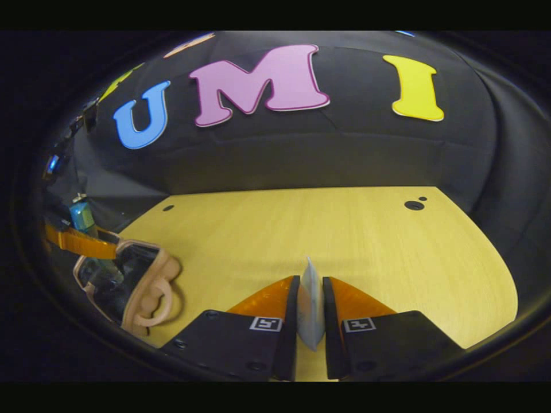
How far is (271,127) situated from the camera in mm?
445

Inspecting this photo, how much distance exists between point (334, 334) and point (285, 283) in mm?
73

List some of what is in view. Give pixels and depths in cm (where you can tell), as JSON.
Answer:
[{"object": "case handle", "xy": [156, 298]}, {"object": "white tube", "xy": [310, 307], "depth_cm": 8.6}]

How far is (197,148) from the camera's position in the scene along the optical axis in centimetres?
52.9

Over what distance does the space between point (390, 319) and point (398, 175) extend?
21.74 inches

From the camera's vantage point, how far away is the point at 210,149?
0.529 meters

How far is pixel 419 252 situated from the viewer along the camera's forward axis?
21.6cm

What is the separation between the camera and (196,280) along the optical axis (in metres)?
0.266

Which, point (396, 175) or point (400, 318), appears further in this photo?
point (396, 175)

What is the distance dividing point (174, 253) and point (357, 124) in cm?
59.8

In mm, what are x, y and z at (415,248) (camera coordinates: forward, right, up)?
(227, 248, -82)

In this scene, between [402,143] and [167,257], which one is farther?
[402,143]

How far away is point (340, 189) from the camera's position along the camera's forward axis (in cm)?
48.4

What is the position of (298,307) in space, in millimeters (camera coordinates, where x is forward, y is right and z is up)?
(92, 11, -73)

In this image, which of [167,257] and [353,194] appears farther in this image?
[353,194]

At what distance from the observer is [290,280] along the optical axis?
5.13 inches

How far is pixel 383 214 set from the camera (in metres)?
0.338

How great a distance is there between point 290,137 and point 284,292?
17.93 inches
